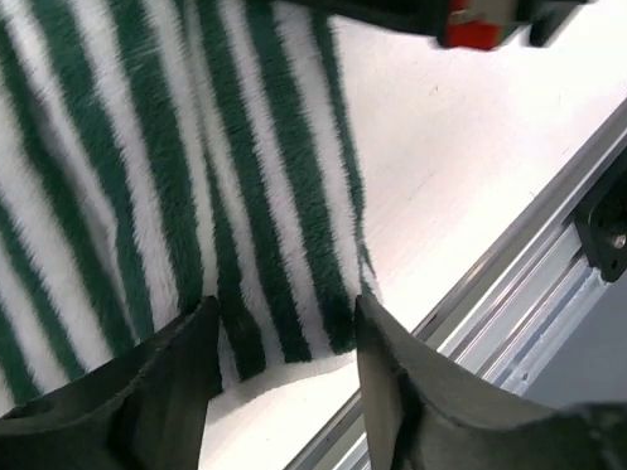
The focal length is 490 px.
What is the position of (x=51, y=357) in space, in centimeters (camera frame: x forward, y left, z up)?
(14.4, 7.7, -3.6)

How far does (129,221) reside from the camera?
5.21 inches

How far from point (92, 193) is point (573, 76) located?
10.14 inches

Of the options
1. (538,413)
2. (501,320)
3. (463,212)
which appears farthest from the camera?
(501,320)

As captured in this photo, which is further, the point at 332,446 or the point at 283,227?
the point at 332,446

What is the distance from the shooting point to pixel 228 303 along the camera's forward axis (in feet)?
0.490

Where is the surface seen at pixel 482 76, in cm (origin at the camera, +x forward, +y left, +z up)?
(23.4, -8.2, 7.7)

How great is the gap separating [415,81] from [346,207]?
0.106 meters

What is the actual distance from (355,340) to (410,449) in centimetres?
7.4

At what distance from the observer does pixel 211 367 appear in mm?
136

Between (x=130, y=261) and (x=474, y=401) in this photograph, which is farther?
(x=130, y=261)

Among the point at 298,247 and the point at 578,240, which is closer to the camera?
the point at 298,247

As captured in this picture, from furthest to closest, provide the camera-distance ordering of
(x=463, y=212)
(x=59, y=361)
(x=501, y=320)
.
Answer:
(x=501, y=320) > (x=463, y=212) > (x=59, y=361)

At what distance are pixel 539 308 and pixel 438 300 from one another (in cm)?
8.8

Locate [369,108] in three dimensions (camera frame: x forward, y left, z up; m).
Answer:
(0.207, -0.024, 0.053)

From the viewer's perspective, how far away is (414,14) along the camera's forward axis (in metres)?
0.087

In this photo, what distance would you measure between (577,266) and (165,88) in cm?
28.8

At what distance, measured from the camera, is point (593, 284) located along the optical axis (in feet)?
1.077

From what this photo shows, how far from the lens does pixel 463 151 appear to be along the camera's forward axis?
0.241m

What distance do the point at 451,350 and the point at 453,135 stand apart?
0.119 m

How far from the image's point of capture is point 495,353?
11.64 inches

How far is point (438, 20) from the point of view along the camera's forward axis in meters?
0.083

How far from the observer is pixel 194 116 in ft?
0.427
